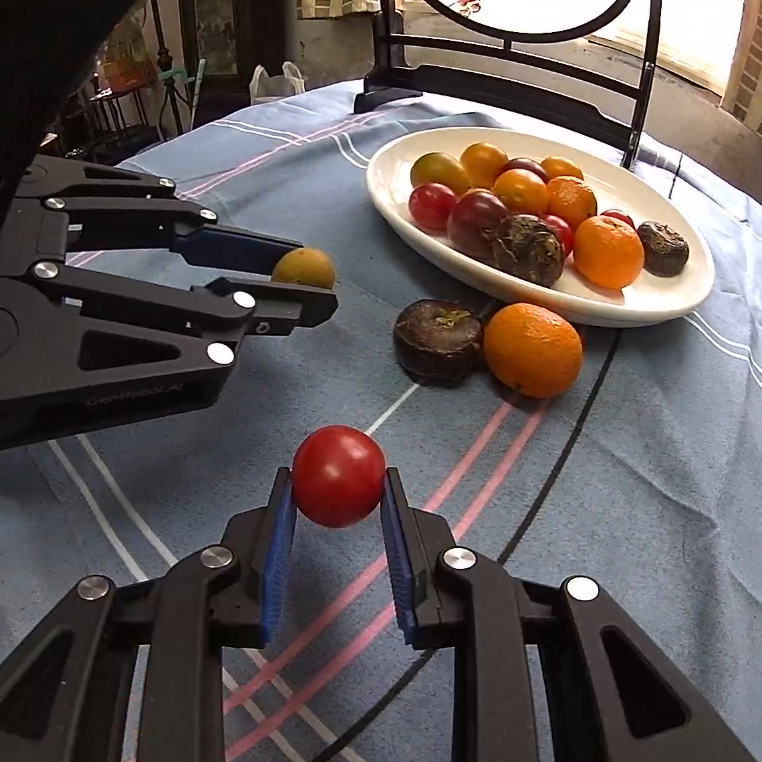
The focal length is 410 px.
Q1. For someone facing the camera, would it be right to tell them the red tomato at (337,468) is on their right compared to the orange at (531,347)?
A1. yes

Q2. When painting this scene from back to front, would the dark fruit at (438,335) be painted before the red tomato at (337,468)?
A2. yes

Q3. Does moving the orange at (531,347) to the image centre require decreasing its x-coordinate?
A3. yes

